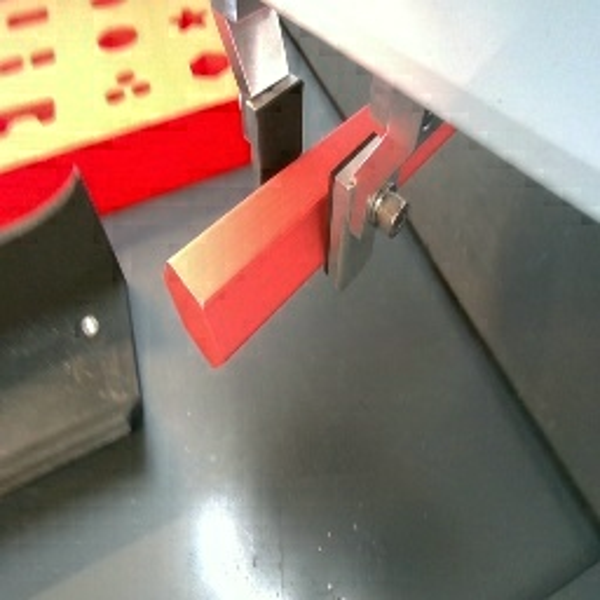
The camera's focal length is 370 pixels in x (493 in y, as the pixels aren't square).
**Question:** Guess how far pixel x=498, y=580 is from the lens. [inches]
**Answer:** The depth is 6.8 in.

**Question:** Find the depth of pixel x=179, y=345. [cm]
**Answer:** 23.5 cm, roughly.

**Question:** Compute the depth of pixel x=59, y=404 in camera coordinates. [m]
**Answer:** That's 0.209 m.

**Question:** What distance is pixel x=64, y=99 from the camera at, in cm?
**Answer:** Close to 27.8 cm.

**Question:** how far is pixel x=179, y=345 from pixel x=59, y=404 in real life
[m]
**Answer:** Approximately 0.071 m.

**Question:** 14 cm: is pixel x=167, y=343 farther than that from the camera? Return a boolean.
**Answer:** true

